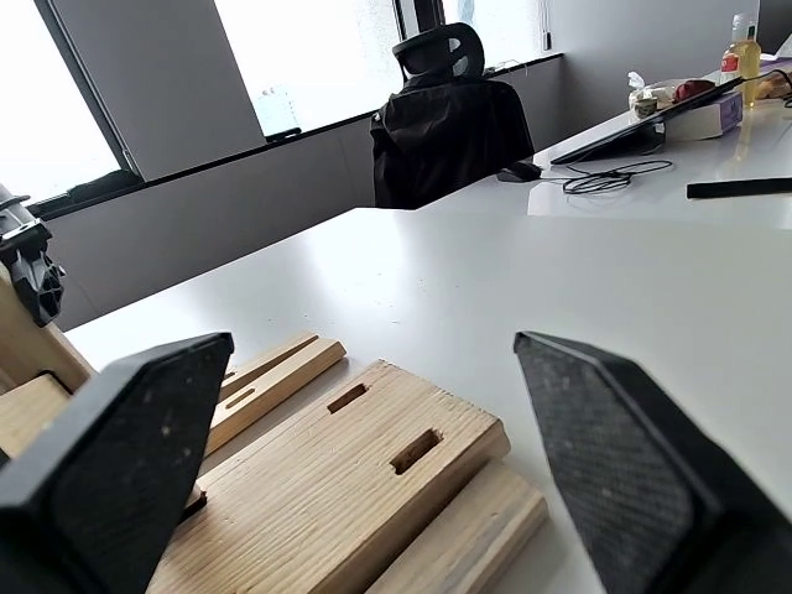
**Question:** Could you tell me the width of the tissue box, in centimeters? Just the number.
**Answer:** 5.9

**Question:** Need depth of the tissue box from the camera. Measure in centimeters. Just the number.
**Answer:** 70.4

